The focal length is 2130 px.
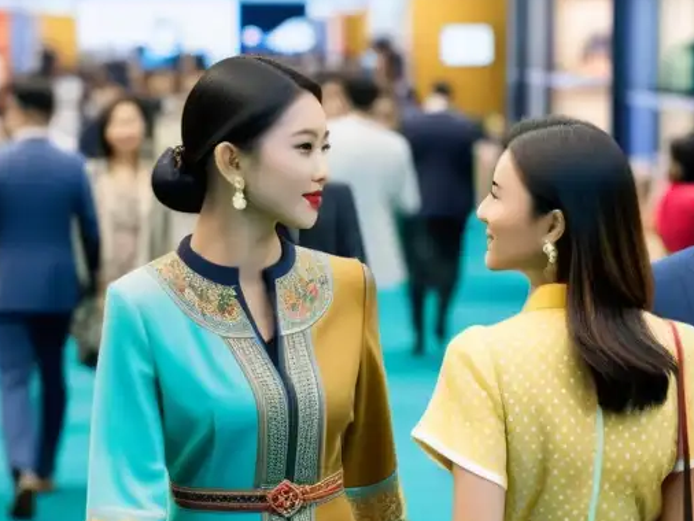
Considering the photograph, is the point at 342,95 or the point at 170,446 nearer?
the point at 170,446

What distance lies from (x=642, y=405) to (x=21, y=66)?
2393cm

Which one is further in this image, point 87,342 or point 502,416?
point 87,342

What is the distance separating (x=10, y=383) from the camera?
8011 millimetres

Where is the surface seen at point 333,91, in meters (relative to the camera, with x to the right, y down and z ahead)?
(-0.07, -0.90, 11.36)

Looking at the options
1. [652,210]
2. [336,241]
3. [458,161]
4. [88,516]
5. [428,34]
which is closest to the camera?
[88,516]

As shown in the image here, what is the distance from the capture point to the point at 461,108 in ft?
64.6

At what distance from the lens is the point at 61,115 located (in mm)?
17268

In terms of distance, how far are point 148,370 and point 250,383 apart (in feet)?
0.45

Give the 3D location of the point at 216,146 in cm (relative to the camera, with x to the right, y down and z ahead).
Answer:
(-18, -16, 289)

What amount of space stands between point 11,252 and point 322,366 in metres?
5.16

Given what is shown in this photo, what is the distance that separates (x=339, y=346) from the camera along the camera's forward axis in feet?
9.71

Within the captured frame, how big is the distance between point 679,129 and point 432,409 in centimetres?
986

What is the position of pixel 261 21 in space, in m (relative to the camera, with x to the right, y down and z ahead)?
(-1.98, -5.54, 49.30)

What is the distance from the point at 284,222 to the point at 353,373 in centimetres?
23

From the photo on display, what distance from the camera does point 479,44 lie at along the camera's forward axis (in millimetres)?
19759

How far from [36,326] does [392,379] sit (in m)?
4.11

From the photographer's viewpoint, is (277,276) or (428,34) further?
(428,34)

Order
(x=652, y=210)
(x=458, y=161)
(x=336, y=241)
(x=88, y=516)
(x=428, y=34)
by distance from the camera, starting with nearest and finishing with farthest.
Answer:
(x=88, y=516)
(x=336, y=241)
(x=652, y=210)
(x=458, y=161)
(x=428, y=34)

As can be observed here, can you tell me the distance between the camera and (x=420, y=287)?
505 inches

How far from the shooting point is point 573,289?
287cm

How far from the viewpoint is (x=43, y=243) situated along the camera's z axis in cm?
792

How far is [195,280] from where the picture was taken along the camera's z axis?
9.56ft
